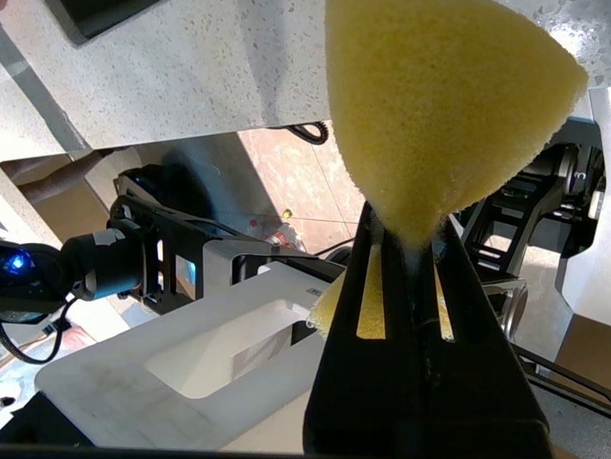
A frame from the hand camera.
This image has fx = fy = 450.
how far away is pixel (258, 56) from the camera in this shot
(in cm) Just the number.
28.6
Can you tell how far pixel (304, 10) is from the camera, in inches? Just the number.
9.5
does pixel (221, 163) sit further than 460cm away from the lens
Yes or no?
no
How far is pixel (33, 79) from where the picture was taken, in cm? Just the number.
54.7
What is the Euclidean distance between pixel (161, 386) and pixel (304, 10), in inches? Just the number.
9.6
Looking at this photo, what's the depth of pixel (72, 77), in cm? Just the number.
47.7
